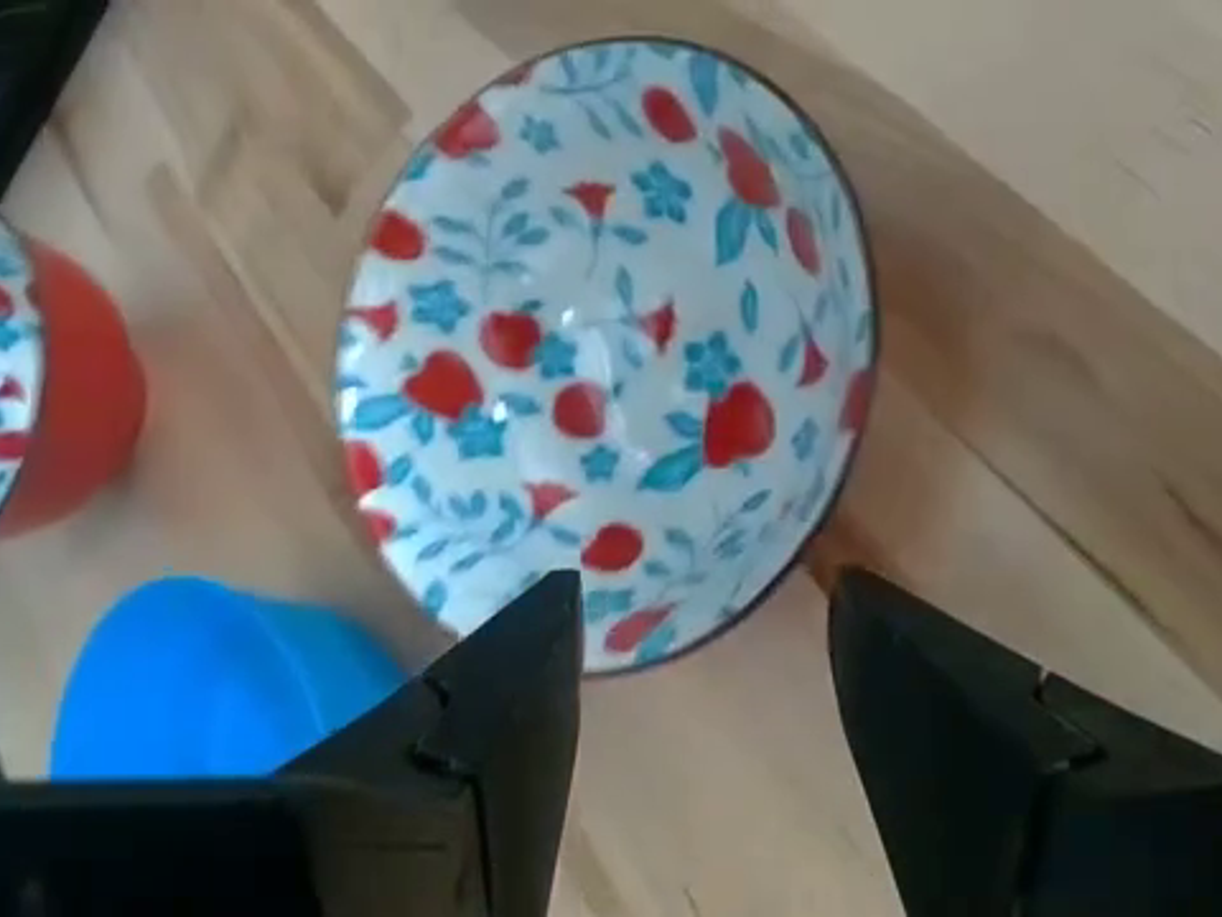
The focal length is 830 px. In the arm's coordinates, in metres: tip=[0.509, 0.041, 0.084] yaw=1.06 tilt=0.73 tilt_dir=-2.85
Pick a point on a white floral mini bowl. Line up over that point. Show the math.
White floral mini bowl: at (607, 340)
Going straight down, the gripper lands at: (789, 592)
Offset right in the image ≈ -0.062 m
Offset up in the image ≈ 0.059 m
Image right, in the arm's axes = (cos(yaw), sin(yaw)) = (cos(1.06), sin(1.06)) = (0.489, 0.872)
Image up, in the arm's axes = (-sin(yaw), cos(yaw)) = (-0.872, 0.489)
Move = offset right × image right + offset up × image up = -0.062 × (0.489, 0.872) + 0.059 × (-0.872, 0.489) = (-0.082, -0.025) m
Target = tip + move = (0.509, 0.041) + (-0.082, -0.025) = (0.427, 0.016) m
Length of the move = √((-0.082)² + (-0.025)²) = 0.086 m
Already lined up (within 0.02 m)? 0.086 ≥ 0.02, so no
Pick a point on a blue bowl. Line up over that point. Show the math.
Blue bowl: at (222, 673)
Going straight down, the gripper lands at: (789, 592)
Offset right in the image ≈ -0.202 m
Offset up in the image ≈ -0.031 m
Image right, in the arm's axes = (cos(yaw), sin(yaw)) = (cos(1.06), sin(1.06)) = (0.489, 0.872)
Image up, in the arm's axes = (-sin(yaw), cos(yaw)) = (-0.872, 0.489)
Move = offset right × image right + offset up × image up = -0.202 × (0.489, 0.872) + (-0.031) × (-0.872, 0.489) = (-0.072, -0.191) m
Target = tip + move = (0.509, 0.041) + (-0.072, -0.191) = (0.437, -0.150) m
Length of the move = √((-0.072)² + (-0.191)²) = 0.204 m
Already lined up (within 0.02 m)? 0.204 ≥ 0.02, so no
